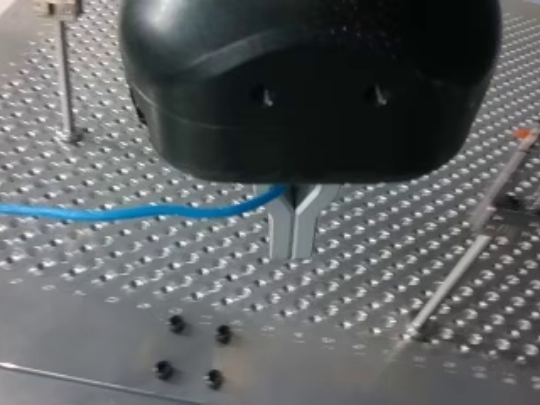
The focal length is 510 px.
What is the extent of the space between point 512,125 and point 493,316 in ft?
0.88

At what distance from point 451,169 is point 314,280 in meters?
0.20

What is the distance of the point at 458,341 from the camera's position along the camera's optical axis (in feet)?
1.15

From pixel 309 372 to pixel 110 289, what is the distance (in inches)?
5.35

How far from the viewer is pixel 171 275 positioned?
34.2cm

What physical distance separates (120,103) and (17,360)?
9.91 inches

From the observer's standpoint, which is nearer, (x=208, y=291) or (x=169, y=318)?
(x=169, y=318)

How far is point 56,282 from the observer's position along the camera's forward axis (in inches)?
12.64

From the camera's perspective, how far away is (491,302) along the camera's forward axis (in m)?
0.38

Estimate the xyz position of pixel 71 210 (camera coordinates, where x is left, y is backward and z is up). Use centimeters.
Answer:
(13.9, -35.6, -0.5)

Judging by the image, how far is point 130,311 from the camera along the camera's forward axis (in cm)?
31.8

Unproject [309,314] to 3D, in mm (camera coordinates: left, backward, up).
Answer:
(-26, -342, -75)

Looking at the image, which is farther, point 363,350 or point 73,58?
point 73,58

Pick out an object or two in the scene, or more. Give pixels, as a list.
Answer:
- blue cable (58,211)

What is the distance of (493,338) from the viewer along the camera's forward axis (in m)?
0.36

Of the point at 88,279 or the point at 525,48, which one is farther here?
the point at 525,48

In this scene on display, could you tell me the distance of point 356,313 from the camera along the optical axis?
35.2cm

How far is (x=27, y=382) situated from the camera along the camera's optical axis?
27.5cm
